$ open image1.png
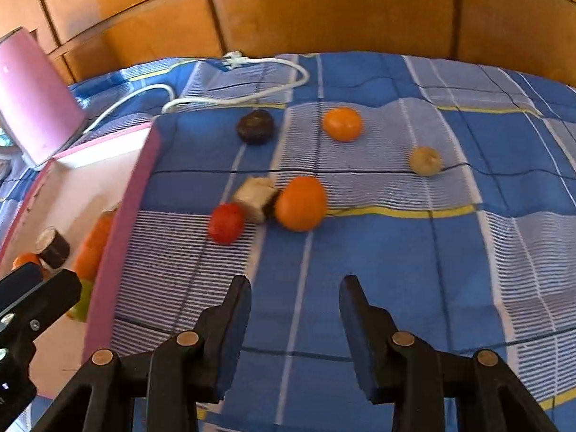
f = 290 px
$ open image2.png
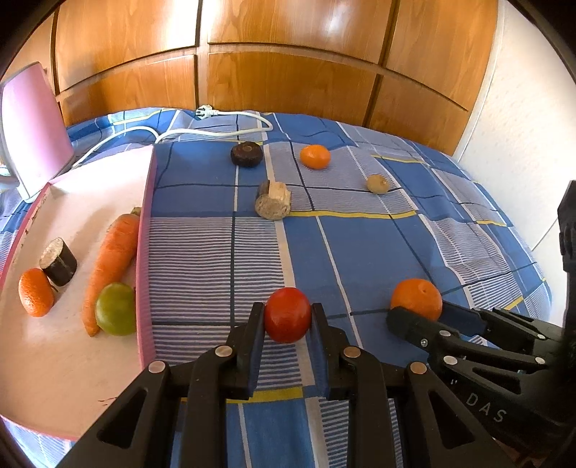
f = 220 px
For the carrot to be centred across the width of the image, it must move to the right.
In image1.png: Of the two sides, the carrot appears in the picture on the left.
